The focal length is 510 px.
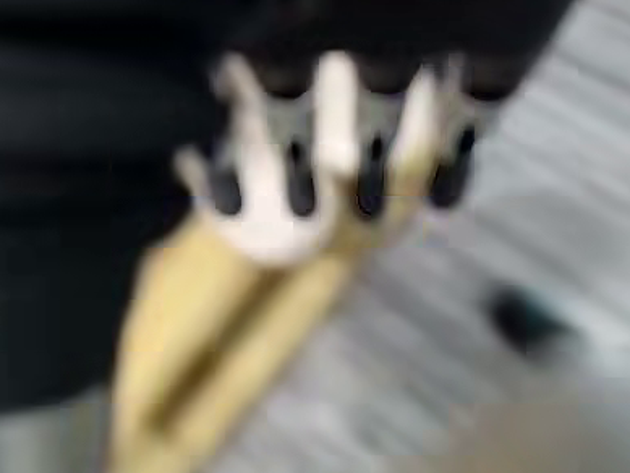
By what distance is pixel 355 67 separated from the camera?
0.108 m

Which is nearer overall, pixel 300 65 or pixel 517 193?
pixel 300 65

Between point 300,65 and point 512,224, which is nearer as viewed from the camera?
point 300,65

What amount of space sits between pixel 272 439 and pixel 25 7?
66.3 cm

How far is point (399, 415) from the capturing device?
61.1cm

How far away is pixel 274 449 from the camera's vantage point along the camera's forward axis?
660 mm

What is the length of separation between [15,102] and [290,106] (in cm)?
5.6

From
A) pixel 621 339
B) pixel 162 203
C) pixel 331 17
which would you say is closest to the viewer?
pixel 331 17

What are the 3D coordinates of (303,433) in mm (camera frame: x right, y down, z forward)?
(-15, 260, 652)

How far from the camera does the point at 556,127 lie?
2.137 feet

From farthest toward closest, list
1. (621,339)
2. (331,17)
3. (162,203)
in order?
(621,339)
(162,203)
(331,17)

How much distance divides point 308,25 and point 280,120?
4.1 cm

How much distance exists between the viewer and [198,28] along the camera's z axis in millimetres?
81

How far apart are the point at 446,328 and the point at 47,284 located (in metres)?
0.570

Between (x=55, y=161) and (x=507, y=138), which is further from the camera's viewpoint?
(x=507, y=138)

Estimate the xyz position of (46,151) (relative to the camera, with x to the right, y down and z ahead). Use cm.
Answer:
(-4.4, -1.4, 9.0)

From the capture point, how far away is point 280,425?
0.666m

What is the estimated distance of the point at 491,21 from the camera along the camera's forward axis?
0.285 ft

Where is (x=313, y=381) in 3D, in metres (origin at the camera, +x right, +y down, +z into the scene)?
(-0.002, 0.194, 0.666)

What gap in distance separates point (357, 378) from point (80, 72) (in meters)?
0.606

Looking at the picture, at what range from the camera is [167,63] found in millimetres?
89

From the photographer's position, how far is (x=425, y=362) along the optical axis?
62.3 cm

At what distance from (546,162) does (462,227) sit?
0.129m
